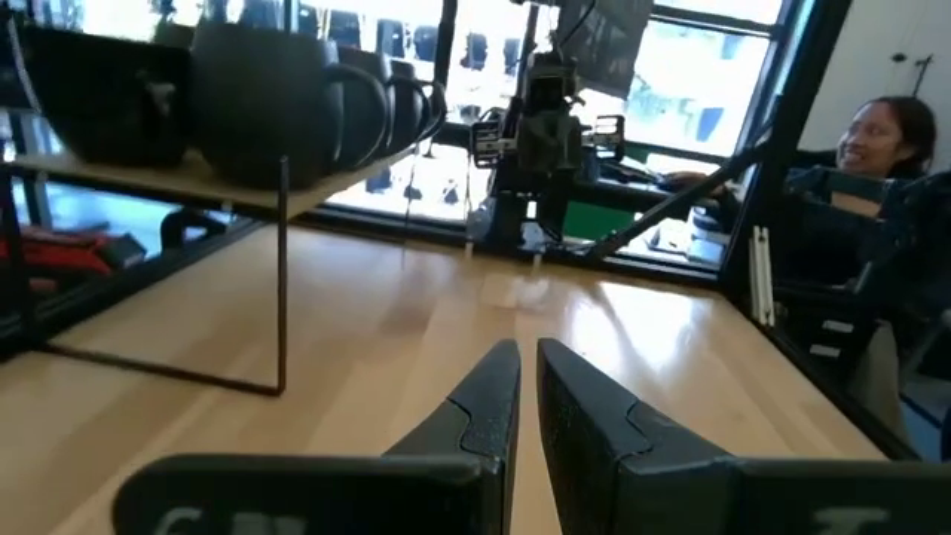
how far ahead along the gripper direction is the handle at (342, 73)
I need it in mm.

264 millimetres in the pointing direction.

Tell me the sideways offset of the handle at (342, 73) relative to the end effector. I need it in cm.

Roughly 10.7 centimetres left.

